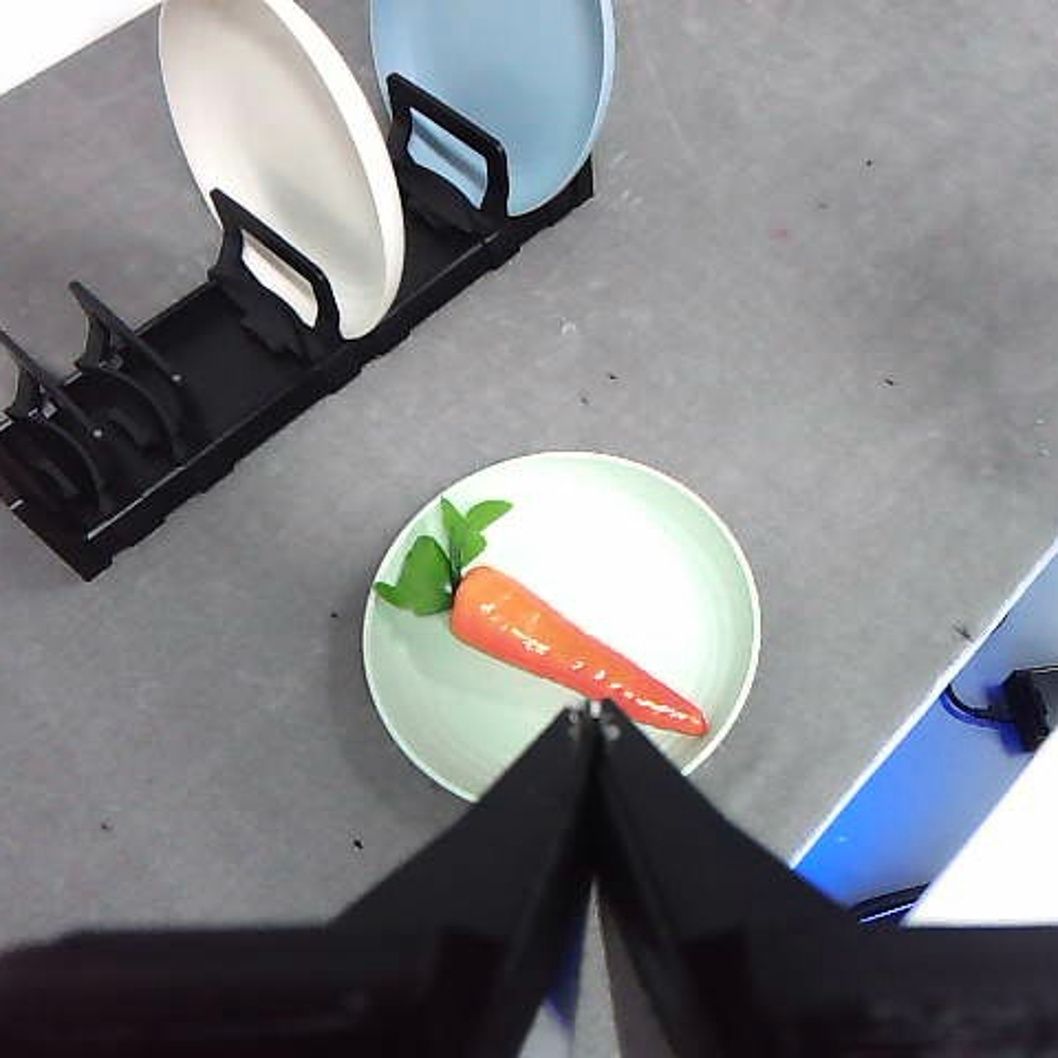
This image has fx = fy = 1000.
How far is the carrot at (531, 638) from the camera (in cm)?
49.8
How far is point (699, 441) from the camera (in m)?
0.589
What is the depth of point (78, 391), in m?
0.599
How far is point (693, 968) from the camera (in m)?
0.069
